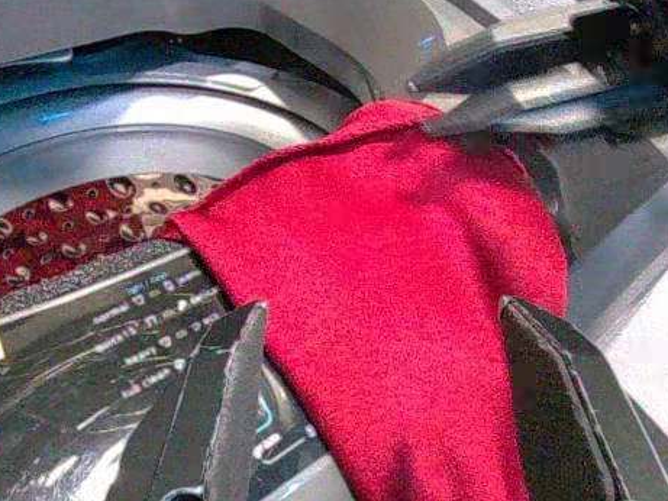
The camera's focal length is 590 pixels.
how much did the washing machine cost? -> Can't tell, nothing in the photo shows its price.
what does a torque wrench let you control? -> How tightly a bolt is turned
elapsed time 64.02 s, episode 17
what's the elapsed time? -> The elapsed time is 64.02 s.
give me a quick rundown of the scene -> A wrist or gripper camera is looking at the opening of a washing machine, with a piece of cloth hanging in front of it. Dark jaws come in from the bottom, and another dark gripper reaches in from the upper right. Part of a glossy control panel with printed text shows at the lower left.
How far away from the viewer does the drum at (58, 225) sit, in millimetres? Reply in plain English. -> The drum at (58, 225) sits about 514 mm away.
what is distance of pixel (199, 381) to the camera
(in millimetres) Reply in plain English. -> About 83 mm.
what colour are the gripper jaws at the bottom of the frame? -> They're black or very dark grey.
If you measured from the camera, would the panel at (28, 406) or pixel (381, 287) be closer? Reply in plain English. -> The panel at (28, 406).
